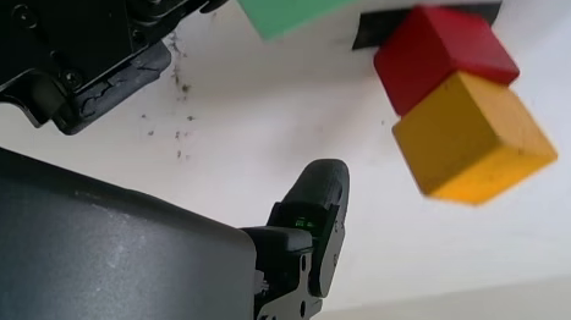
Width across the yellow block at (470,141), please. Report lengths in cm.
6.3 centimetres
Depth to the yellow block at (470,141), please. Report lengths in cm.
22.1 centimetres
